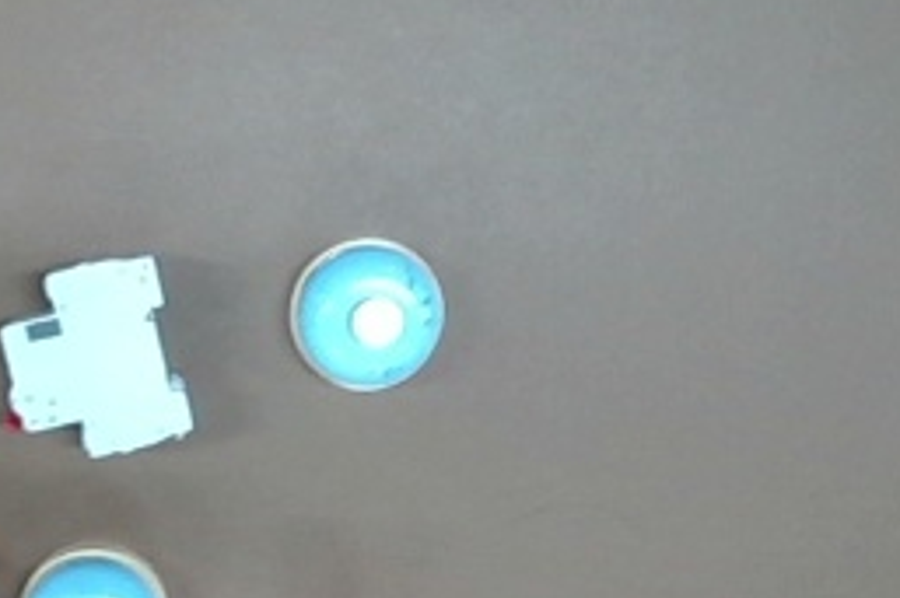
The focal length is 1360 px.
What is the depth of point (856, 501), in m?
0.613
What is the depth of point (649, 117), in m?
0.578
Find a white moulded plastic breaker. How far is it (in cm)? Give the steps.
Pixel: (89, 361)
Opposite edges: (67, 267), (112, 454)
Size in the image = sqrt((112 - 67)**2 + (454 - 267)**2) = 192 px
Actual size ~ 7.8 cm
Distance from the camera = focal length * actual size / size in the image = 1360 * 7.8 / 192 = 55.2 cm
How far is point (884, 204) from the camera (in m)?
0.590
